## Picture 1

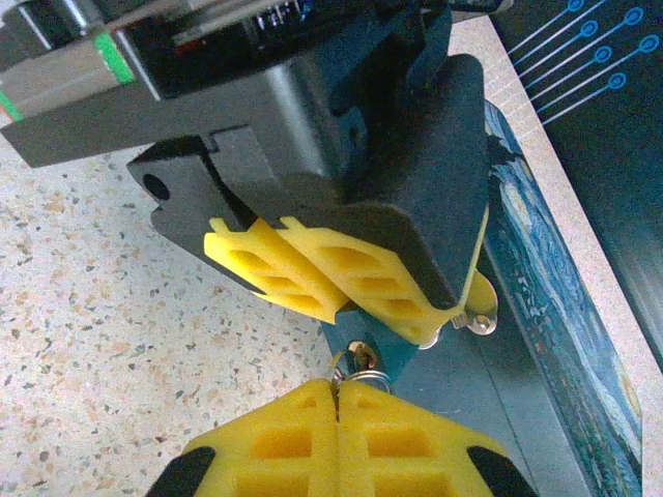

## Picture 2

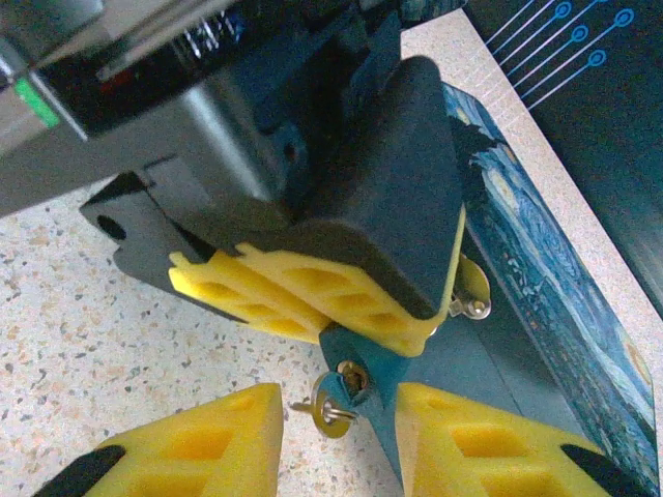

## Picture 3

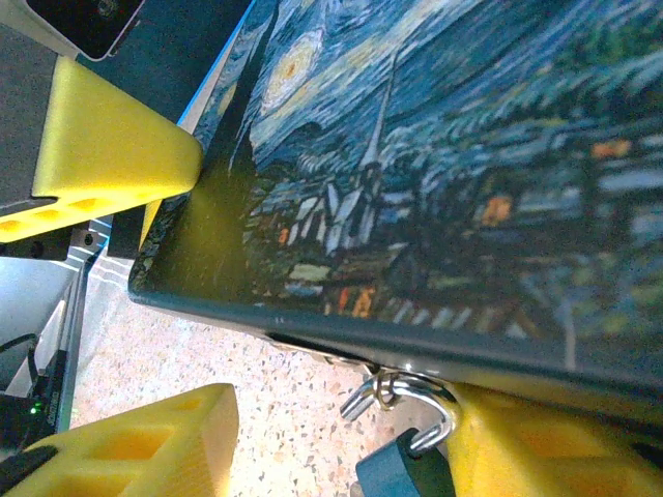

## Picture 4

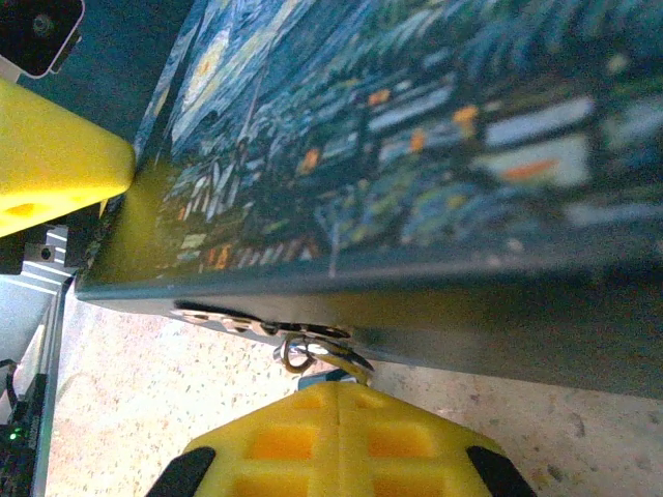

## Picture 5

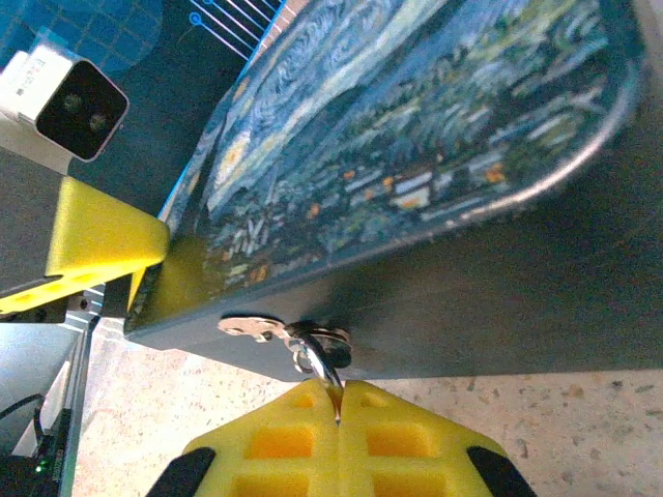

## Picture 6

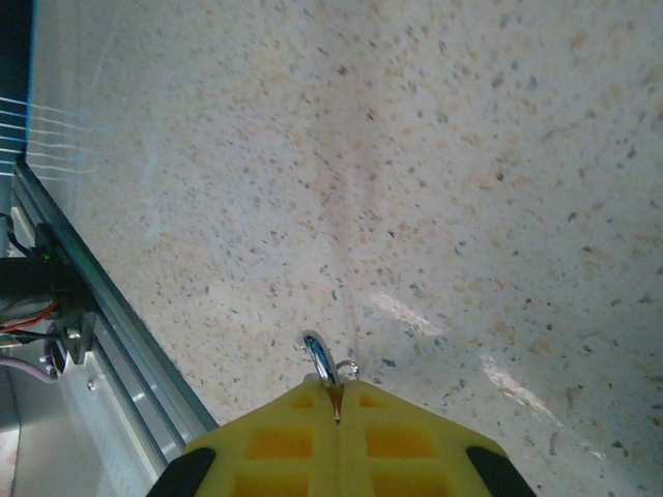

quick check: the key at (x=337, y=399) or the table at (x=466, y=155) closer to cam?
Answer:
key
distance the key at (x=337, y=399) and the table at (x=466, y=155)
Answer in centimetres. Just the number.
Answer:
8.2
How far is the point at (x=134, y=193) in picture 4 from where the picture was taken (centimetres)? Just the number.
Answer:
11.4
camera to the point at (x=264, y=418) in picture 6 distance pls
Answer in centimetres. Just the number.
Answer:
7.3
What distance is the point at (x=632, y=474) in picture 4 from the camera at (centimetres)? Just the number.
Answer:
7.2
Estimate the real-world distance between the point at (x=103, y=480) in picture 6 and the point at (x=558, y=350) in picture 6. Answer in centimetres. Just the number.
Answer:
40.6
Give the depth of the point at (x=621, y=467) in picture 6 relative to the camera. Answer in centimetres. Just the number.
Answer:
9.7
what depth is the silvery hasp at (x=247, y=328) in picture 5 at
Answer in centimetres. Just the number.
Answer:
10.1
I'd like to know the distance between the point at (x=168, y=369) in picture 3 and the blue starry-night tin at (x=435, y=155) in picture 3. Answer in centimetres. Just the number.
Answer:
25.5
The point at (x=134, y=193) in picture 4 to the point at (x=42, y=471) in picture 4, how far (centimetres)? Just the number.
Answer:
36.0
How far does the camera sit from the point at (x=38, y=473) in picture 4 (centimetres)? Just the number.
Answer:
35.0
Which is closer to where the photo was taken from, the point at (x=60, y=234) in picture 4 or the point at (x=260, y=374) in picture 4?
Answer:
point at (x=260, y=374) in picture 4
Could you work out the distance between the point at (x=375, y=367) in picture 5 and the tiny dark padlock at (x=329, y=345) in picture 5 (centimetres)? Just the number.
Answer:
3.5
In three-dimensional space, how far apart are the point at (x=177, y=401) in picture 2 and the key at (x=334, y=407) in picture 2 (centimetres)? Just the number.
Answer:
7.8
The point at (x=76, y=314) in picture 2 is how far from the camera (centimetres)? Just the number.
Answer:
13.9
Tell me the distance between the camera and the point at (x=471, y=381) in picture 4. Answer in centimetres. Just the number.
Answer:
10.0
